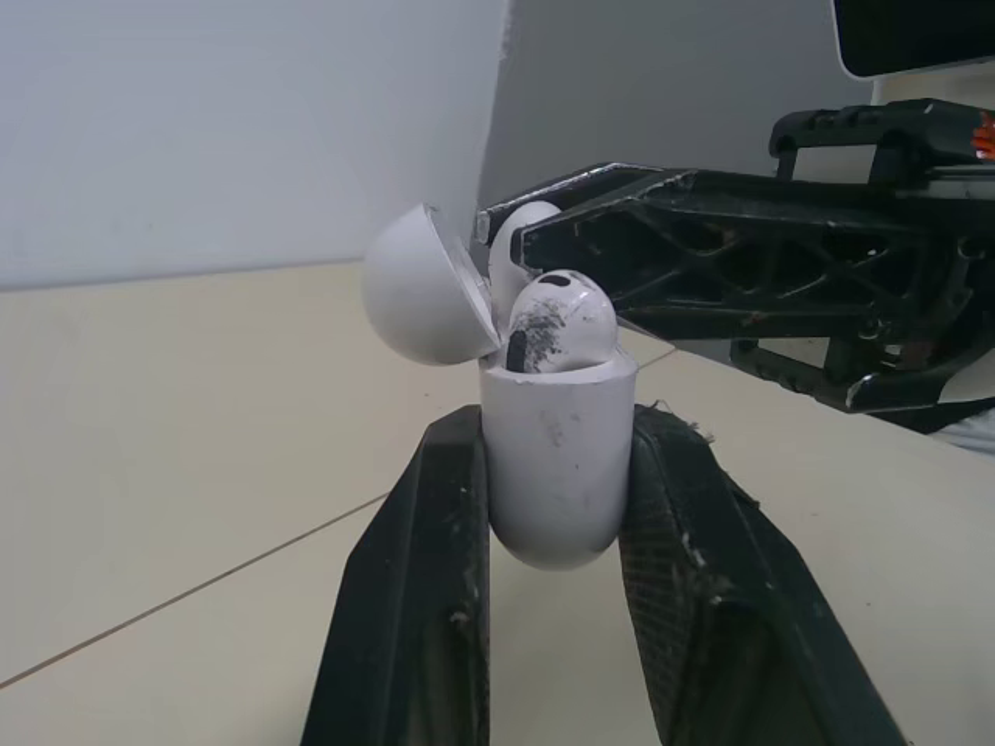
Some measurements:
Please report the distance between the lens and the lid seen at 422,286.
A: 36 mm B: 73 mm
B
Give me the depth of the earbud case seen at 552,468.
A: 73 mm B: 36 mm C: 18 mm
A
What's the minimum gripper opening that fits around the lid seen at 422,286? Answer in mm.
15 mm
